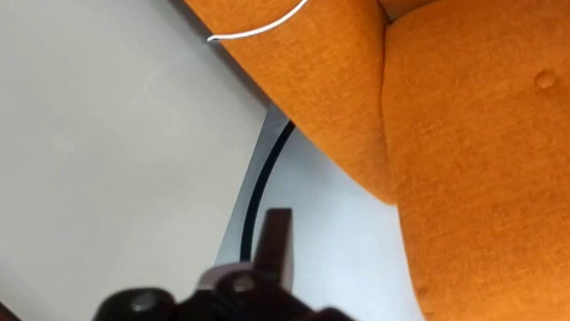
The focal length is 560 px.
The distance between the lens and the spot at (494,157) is 647 mm.
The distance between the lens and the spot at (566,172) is 587 mm.
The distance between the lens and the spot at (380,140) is 908 mm.
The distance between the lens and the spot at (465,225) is 650 mm.
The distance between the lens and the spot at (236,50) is 849 mm.
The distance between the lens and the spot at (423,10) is 831 mm.
